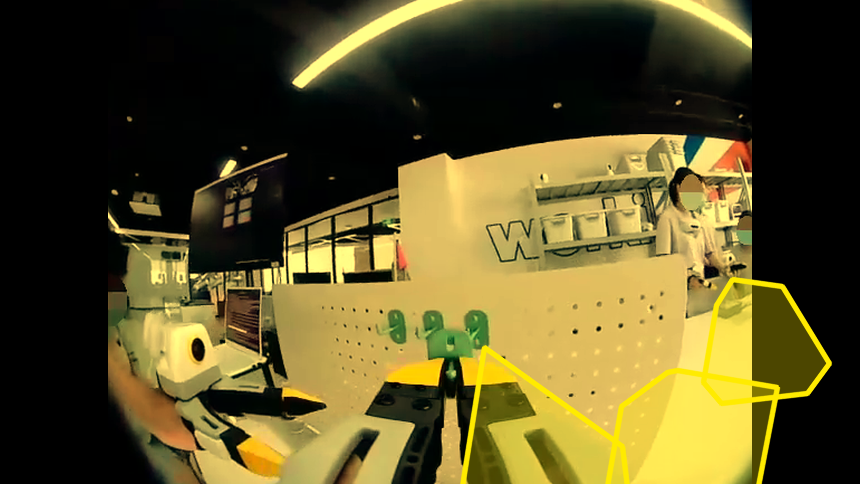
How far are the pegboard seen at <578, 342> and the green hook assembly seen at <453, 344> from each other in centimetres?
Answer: Roughly 15.7 cm.
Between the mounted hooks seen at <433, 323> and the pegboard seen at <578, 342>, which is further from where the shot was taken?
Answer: The mounted hooks.
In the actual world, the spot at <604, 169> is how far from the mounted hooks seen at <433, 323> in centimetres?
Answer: Roughly 291.2 cm.
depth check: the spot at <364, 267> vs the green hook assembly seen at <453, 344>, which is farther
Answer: The spot at <364, 267>.
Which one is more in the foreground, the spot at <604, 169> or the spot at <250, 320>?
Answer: The spot at <250, 320>.
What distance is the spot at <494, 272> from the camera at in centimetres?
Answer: Roughly 267.6 cm.
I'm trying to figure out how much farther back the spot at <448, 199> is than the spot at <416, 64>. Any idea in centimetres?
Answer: Roughly 110.0 cm.
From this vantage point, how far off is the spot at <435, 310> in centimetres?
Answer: Roughly 26.1 cm.
